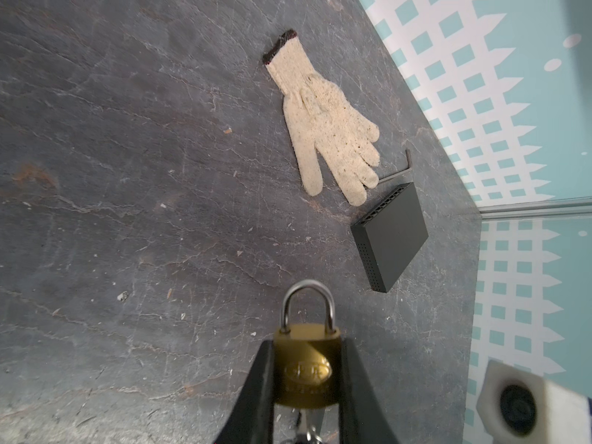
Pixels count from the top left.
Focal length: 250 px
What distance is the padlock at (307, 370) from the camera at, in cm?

7.8

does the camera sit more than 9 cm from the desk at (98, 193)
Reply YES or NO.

YES

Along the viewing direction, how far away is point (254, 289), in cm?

25.2

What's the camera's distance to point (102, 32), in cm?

18.6

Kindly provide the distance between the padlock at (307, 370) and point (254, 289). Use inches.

7.1

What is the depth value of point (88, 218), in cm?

17.7

